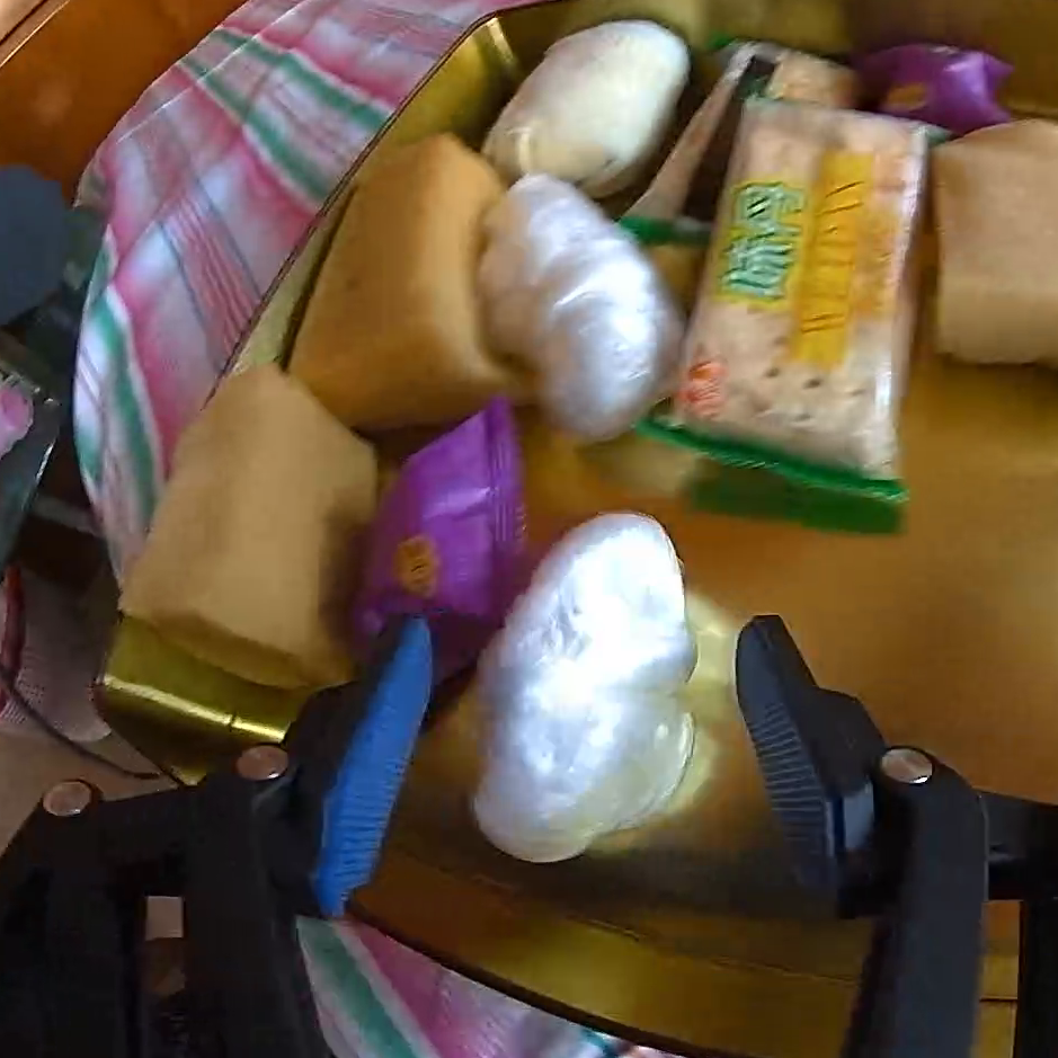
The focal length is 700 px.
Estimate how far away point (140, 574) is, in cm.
13.0
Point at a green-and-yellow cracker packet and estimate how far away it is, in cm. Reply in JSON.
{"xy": [810, 287], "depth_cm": 14.6}
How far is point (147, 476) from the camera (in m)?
0.239
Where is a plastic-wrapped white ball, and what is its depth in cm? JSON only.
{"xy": [572, 323], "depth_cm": 15.9}
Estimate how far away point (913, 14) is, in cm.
18.2
